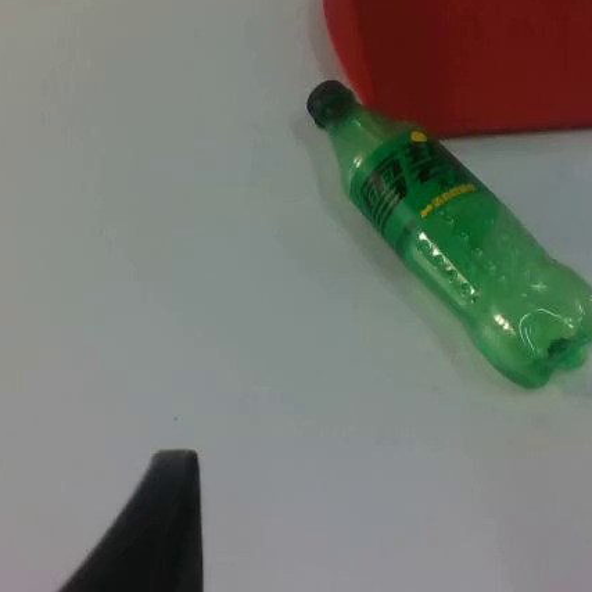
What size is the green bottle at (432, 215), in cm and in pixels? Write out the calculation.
Physical span ≈ 23.7 cm
Edges: (310, 94), (580, 363)
Span in the image = sqrt((580 - 310)^2 + (363 - 94)^2) = 381 px
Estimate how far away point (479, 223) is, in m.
0.455
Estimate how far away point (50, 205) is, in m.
0.558
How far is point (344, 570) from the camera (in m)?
0.397
